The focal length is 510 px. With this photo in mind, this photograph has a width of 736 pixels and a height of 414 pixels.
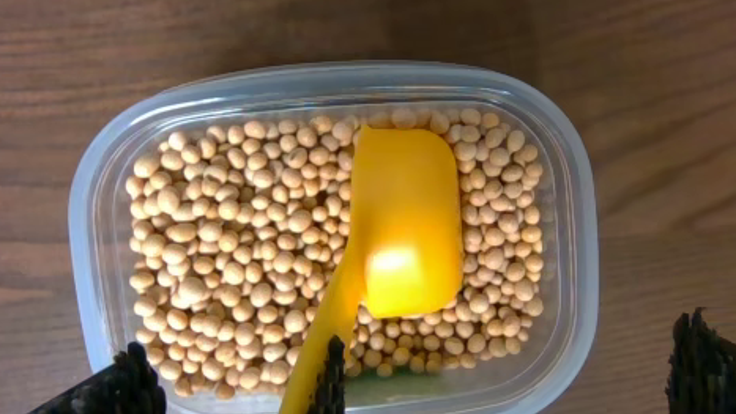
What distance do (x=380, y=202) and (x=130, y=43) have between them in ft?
0.456

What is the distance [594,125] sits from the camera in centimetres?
21.9

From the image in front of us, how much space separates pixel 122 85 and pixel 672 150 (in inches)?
9.45

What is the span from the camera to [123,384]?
9.0 centimetres

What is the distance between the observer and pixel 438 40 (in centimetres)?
21.6

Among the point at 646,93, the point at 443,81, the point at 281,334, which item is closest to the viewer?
the point at 443,81

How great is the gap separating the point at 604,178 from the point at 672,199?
3.4 cm

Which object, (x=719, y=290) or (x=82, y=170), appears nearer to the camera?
(x=82, y=170)

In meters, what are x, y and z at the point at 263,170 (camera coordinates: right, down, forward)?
(-0.033, -0.012, 0.167)

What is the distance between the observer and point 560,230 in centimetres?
16.2

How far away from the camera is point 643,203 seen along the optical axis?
22.3 cm

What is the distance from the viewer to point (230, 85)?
0.151m

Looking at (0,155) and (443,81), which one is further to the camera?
(0,155)

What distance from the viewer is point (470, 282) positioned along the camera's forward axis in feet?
0.568

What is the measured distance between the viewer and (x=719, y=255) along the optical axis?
0.739ft

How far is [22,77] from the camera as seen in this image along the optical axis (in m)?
0.220

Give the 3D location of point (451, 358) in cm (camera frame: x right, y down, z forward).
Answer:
(2.9, 5.3, 17.8)

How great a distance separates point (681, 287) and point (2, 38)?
1.031 ft

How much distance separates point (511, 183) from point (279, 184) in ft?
0.249

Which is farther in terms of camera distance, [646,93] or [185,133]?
[646,93]

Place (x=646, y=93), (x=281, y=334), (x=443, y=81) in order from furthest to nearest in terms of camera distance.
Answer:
(x=646, y=93)
(x=281, y=334)
(x=443, y=81)

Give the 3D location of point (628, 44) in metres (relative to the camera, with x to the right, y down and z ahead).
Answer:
(0.114, -0.071, 0.215)

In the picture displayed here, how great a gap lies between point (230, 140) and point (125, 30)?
0.306 ft
